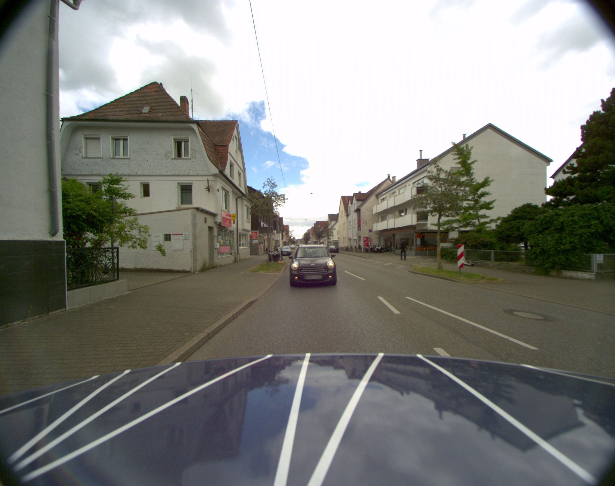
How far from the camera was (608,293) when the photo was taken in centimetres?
648

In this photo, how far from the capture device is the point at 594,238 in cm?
801

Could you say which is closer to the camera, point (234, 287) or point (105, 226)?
point (105, 226)

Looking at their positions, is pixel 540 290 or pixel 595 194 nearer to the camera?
pixel 540 290

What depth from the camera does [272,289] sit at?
8.32 m

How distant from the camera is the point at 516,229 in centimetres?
1039

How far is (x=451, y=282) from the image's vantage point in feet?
29.7

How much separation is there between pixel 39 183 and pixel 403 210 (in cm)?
3032

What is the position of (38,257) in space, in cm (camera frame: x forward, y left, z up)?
(434, 543, -24)

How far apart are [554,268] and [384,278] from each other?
664 centimetres

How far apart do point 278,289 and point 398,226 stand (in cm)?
2192

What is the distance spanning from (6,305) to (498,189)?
99.2 feet

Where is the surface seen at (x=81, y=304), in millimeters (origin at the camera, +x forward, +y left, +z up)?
(5304, 5568, -1452)

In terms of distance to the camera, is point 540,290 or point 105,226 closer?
point 105,226

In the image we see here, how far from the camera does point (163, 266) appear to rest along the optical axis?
11.5 metres

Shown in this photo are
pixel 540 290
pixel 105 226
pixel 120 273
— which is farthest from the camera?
pixel 120 273

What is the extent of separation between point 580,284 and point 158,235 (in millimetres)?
18047

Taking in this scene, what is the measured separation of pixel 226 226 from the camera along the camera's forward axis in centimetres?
1533

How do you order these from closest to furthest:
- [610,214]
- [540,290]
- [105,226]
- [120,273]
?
[105,226] → [540,290] → [610,214] → [120,273]

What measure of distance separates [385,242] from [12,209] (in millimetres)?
35075

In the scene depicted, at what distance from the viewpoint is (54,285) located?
15.1ft

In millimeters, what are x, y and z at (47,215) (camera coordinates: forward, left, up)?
(4430, 5361, 613)

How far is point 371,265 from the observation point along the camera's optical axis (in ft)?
52.9
